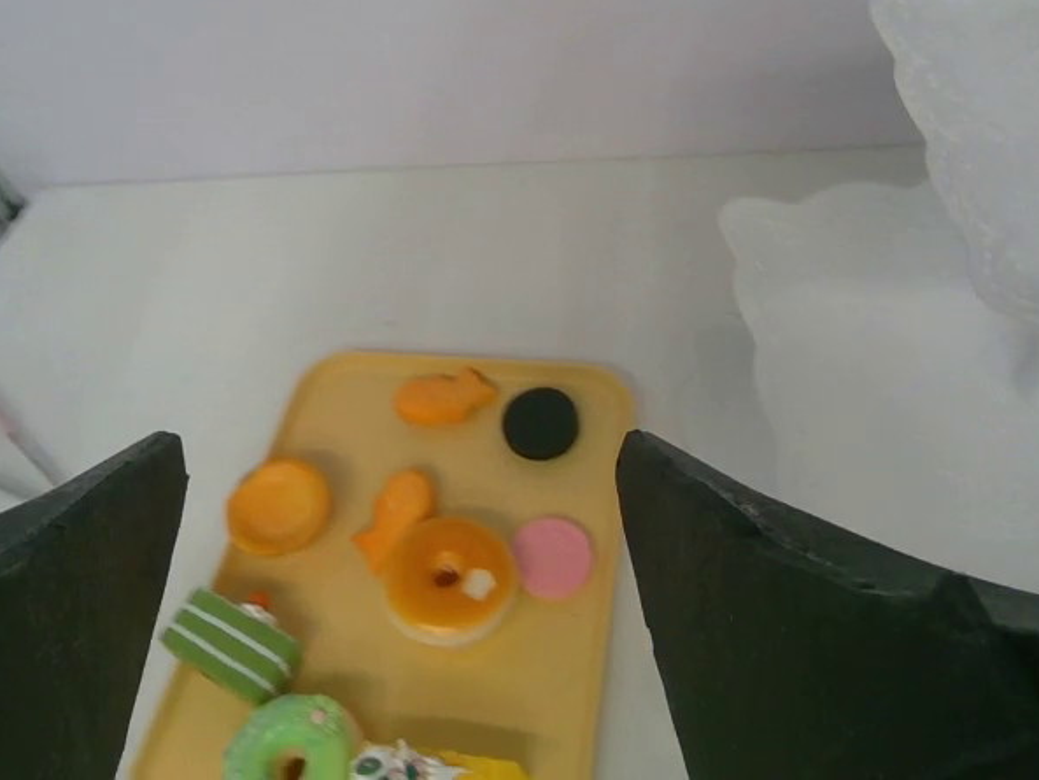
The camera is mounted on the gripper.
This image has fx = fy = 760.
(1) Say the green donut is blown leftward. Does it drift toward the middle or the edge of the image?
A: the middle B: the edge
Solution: B
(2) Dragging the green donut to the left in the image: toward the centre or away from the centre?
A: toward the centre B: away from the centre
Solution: B
